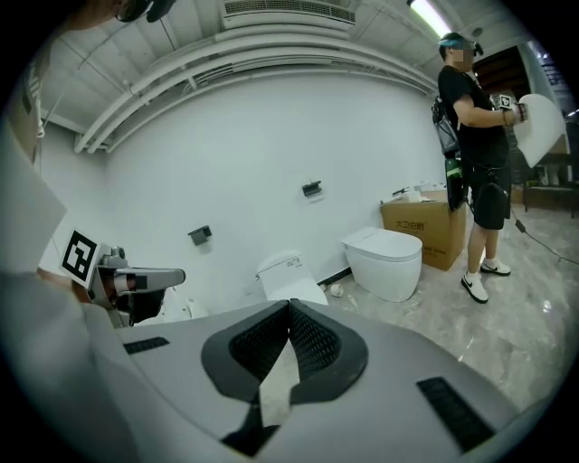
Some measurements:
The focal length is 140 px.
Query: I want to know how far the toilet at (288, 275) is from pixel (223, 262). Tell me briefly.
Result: Looks like 26.0in.
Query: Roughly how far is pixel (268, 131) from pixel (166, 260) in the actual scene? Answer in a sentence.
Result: That's roughly 65.0in.
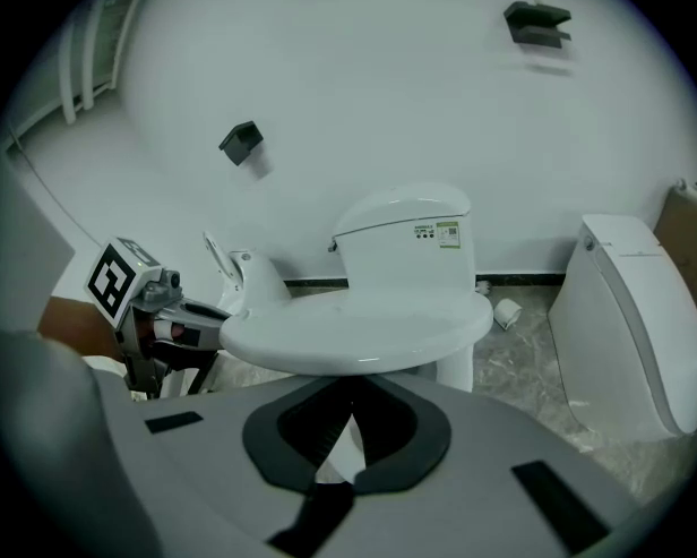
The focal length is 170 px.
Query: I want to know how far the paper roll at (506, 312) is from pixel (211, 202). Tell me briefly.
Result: Looks like 74.5in.
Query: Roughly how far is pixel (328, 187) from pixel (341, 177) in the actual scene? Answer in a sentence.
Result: That's roughly 3.2in.
